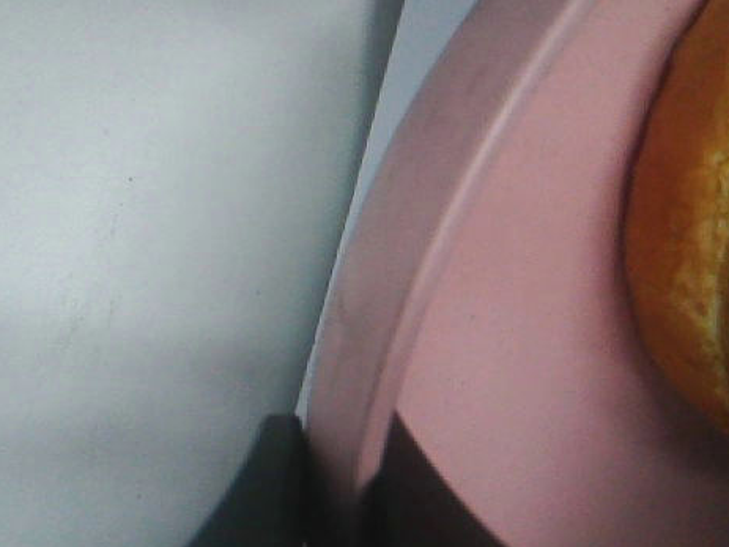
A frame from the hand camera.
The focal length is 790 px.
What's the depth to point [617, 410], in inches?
Roughly 6.3 inches from the viewpoint.
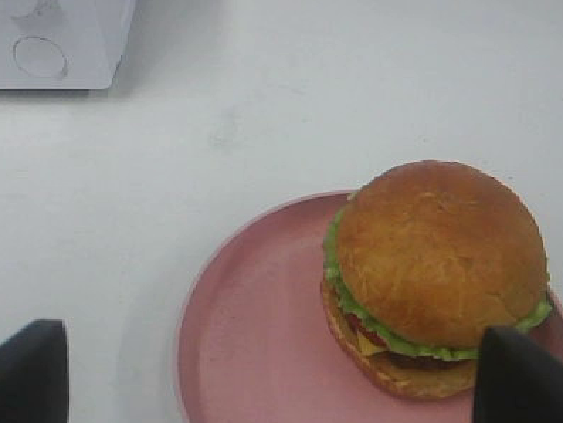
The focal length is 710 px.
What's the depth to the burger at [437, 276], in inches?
Roughly 12.7 inches from the viewpoint.
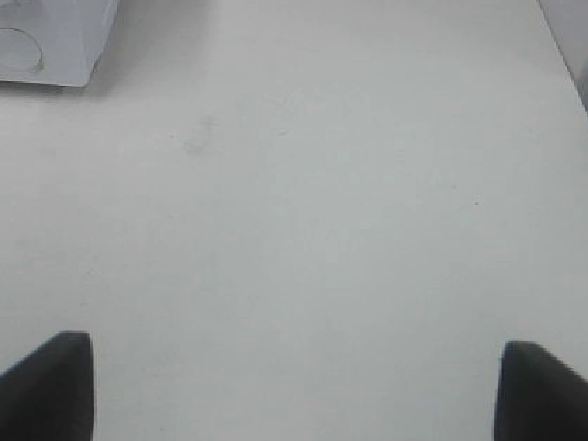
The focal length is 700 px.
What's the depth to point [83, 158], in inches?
Roughly 19.3 inches from the viewpoint.
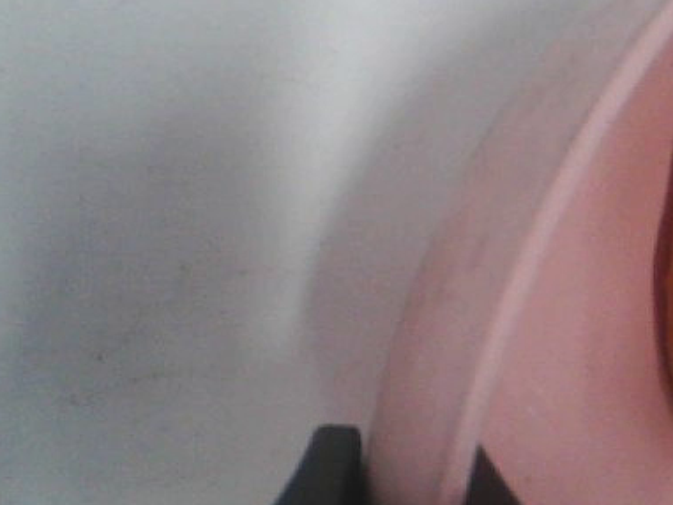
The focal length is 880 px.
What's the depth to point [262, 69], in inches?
Roughly 6.4 inches from the viewpoint.
